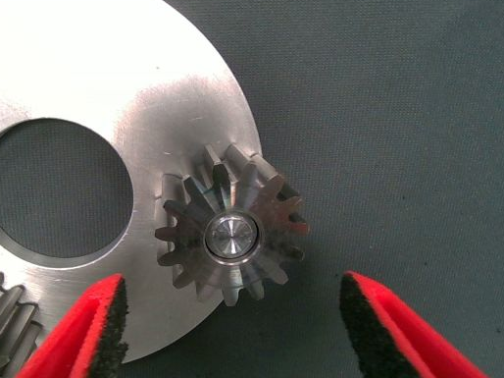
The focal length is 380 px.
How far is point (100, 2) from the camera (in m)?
0.103
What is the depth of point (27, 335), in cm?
12.0
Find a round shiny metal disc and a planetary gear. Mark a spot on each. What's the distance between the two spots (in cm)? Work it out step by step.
Round shiny metal disc: at (85, 49), depth ≈ 10.5 cm
Planetary gear: at (233, 236), depth ≈ 9.6 cm
Gap in the image plane ≈ 6.5 cm
Depth gap = 10.5 - 9.6 = 0.9 cm
Distance = sqrt(gap in the image plane^2 + depth gap^2) = sqrt(6.5^2 + 0.9^2) = 6.6 cm
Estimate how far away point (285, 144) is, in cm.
12.6
